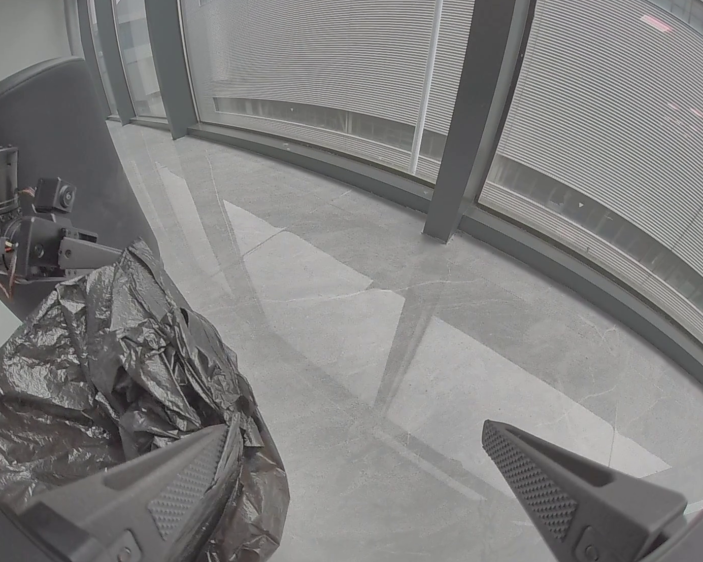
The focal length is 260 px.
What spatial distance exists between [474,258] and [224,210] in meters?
0.659

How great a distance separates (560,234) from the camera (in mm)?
525

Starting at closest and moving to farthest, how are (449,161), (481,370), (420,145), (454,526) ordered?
(454,526), (481,370), (449,161), (420,145)

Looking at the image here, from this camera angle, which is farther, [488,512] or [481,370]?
[481,370]

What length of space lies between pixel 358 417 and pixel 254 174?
82.6 cm

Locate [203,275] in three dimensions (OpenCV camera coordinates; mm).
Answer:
(-312, -14, 511)

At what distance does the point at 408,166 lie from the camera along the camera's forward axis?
711 millimetres

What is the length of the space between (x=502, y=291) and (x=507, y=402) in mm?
237

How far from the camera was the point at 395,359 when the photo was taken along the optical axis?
15.42 inches

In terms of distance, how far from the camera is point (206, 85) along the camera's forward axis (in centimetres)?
100.3

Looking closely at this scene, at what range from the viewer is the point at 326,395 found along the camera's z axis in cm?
35.2

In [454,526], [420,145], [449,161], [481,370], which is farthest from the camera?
[420,145]

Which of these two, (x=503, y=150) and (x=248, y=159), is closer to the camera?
(x=503, y=150)

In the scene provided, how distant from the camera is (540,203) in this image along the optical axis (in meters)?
0.520

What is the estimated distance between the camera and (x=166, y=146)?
3.761 ft

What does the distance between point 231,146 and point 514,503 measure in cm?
140.6

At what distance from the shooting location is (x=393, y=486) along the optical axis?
0.269 metres

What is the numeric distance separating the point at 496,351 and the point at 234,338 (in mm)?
444

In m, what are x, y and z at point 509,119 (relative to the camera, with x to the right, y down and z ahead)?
(0.336, -0.350, 0.458)

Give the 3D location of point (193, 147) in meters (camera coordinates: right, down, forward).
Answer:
(-0.766, -0.656, 1.083)

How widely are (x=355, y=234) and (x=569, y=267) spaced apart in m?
0.508

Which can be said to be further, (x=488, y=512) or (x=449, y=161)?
(x=449, y=161)

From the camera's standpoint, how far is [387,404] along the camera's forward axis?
344 mm
